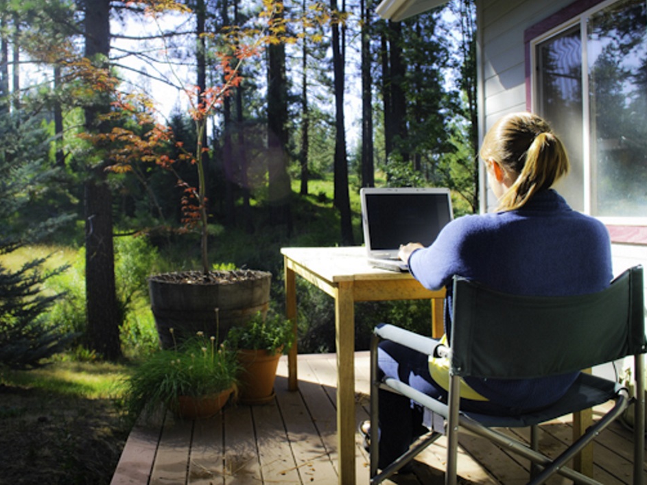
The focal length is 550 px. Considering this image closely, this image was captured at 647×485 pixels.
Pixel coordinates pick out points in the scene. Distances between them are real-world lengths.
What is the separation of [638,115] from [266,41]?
3.02 metres

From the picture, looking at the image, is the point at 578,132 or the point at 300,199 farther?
the point at 300,199

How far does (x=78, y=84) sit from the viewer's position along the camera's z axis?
6.05 metres

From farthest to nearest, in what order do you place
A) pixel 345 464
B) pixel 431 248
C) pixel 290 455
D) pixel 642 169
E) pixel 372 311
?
pixel 372 311, pixel 642 169, pixel 290 455, pixel 345 464, pixel 431 248

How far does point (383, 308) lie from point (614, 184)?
3492 millimetres

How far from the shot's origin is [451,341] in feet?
4.27

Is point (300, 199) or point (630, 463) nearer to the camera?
point (630, 463)

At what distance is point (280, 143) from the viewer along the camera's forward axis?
577 inches

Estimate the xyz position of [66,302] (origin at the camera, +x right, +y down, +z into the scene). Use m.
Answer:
(-3.67, 0.85, 7.73)

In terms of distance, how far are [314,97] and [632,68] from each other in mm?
14923

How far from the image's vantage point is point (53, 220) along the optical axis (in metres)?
5.17

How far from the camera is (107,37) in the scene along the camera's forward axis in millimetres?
6597

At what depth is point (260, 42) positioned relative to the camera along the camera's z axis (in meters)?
4.54

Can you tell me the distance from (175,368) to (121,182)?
416 centimetres

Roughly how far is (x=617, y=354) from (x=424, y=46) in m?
11.4

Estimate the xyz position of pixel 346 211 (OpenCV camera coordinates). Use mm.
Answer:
(560, -746, 13252)

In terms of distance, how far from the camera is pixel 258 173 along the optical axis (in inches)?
674

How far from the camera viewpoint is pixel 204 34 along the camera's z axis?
4.93 metres

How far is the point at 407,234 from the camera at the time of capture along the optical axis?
2342mm

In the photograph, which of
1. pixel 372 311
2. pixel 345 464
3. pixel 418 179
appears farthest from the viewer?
pixel 418 179

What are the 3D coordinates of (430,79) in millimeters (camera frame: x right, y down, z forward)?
(2363, -3611, 12164)

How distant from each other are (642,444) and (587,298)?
22.3 inches

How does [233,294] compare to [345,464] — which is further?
[233,294]
